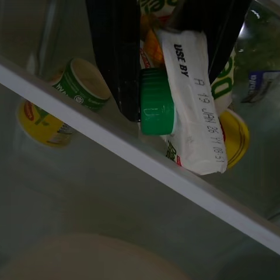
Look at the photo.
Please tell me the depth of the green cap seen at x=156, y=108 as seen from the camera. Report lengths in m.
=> 0.083 m.
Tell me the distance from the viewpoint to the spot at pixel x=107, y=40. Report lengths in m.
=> 0.069 m.
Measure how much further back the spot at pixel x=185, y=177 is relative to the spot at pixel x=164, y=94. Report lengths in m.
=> 0.027 m.
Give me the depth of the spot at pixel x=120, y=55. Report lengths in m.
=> 0.071 m.
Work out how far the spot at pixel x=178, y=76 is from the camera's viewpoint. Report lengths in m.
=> 0.072 m.
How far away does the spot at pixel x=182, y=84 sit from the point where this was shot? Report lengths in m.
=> 0.073 m.
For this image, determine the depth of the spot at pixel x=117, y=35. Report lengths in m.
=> 0.067 m.
